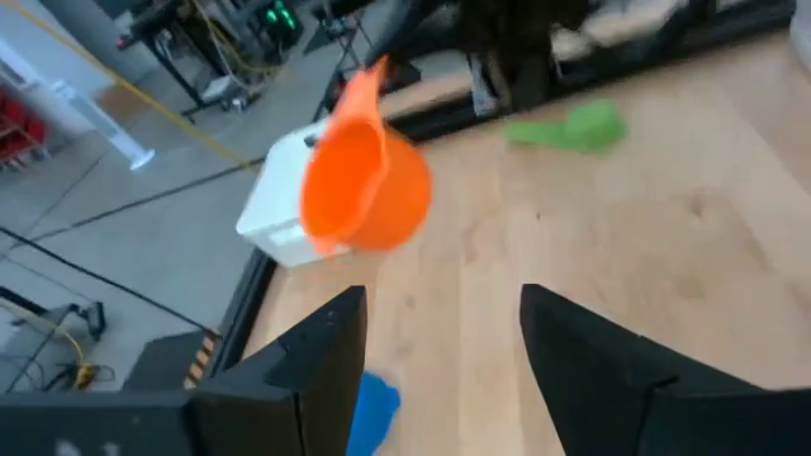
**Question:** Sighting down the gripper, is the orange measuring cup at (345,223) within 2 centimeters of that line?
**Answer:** No

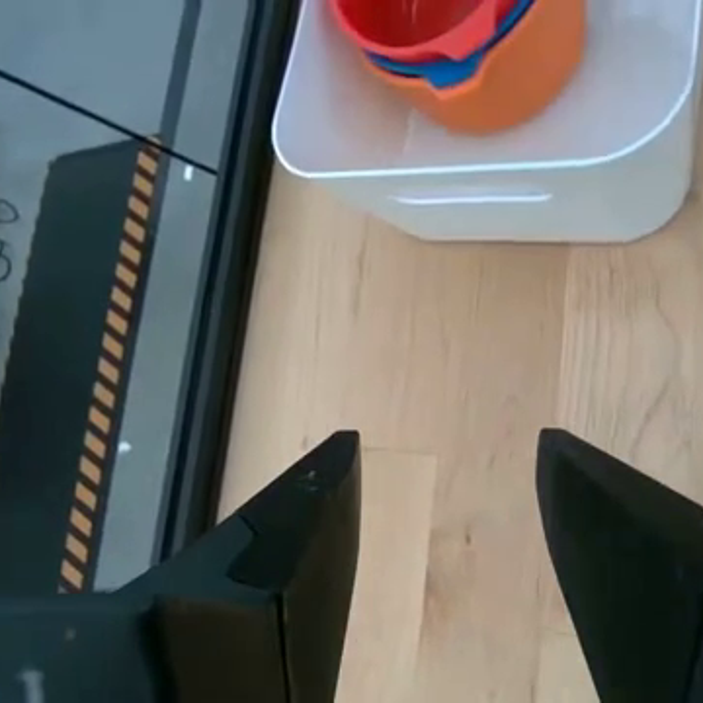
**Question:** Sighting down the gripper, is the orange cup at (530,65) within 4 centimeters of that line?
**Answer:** No

